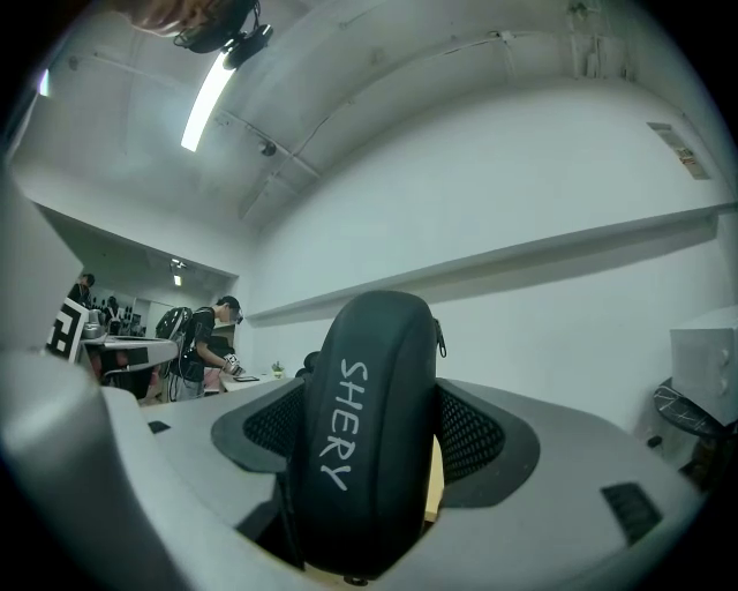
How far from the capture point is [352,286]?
1109 millimetres

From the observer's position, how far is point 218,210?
2165 mm

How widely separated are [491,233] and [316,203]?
5.559 feet

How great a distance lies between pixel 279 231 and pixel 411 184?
1.891 m

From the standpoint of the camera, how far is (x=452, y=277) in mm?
912

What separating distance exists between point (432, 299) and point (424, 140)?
4.089 feet

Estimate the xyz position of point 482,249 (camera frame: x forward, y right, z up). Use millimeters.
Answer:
(702, 516, 203)

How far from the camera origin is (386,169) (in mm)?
1216

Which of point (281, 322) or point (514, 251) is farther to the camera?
point (281, 322)

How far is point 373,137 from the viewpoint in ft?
4.817

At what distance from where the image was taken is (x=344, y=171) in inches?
62.65

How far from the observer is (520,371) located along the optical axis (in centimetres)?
60.9

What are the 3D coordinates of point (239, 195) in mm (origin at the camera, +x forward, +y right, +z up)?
(2156, -2068, 1566)

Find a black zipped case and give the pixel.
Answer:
(366, 432)

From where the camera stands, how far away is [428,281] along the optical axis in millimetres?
990

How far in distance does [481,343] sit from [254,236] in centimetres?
345.3

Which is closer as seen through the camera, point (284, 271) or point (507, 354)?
point (507, 354)
